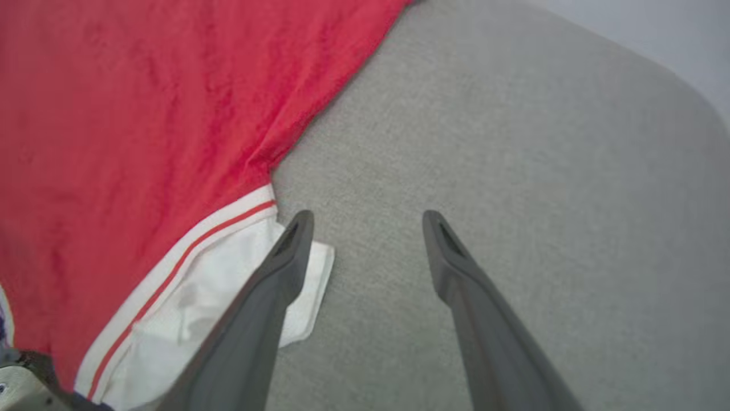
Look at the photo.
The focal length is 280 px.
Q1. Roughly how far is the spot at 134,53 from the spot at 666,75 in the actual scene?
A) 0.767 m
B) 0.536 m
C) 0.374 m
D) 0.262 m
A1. B) 0.536 m

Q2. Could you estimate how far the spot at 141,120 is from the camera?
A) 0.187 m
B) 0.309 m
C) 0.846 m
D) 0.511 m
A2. A) 0.187 m

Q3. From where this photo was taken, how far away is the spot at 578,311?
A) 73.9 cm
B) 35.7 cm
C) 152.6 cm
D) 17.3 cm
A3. D) 17.3 cm

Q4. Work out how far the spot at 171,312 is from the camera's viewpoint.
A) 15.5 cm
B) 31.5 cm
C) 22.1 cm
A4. A) 15.5 cm

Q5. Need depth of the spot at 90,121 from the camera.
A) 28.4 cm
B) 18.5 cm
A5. B) 18.5 cm

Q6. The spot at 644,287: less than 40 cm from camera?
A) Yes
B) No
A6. A) Yes

